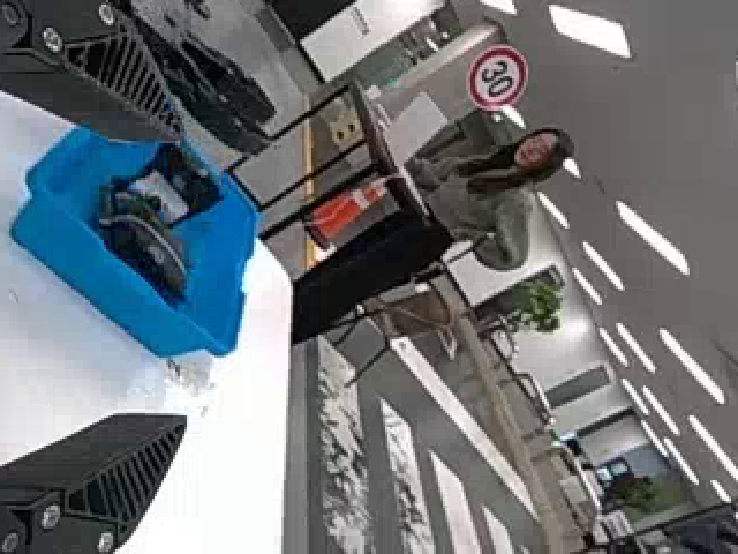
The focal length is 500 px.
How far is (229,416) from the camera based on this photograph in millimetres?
564

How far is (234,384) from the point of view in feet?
1.99

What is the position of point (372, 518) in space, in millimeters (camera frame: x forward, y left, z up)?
(2380, -15, -1149)

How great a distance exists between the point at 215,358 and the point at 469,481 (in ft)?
13.39

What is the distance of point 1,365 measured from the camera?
353 mm

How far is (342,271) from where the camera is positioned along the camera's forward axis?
2083 millimetres

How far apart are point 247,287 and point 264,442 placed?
0.846 ft

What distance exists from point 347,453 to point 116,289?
2243 mm

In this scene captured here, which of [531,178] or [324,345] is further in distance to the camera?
[324,345]

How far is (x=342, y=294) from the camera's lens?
6.972 feet

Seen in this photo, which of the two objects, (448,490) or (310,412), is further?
(448,490)

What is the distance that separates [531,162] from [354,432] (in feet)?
5.40

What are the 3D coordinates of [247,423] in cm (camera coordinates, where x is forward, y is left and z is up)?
(59.1, 14.4, -17.3)

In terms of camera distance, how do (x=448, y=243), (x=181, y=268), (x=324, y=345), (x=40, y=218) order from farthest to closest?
1. (x=324, y=345)
2. (x=448, y=243)
3. (x=181, y=268)
4. (x=40, y=218)

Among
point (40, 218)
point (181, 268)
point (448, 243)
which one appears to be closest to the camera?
point (40, 218)

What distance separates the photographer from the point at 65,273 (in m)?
0.44

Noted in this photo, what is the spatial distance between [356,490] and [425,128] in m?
1.68

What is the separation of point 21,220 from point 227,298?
222mm

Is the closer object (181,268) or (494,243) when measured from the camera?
(181,268)

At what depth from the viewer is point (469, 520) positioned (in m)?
3.67

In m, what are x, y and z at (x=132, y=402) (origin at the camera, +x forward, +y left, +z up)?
(0.445, 0.212, -0.113)

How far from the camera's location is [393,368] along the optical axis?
396.9cm

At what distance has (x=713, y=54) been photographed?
2.87 m
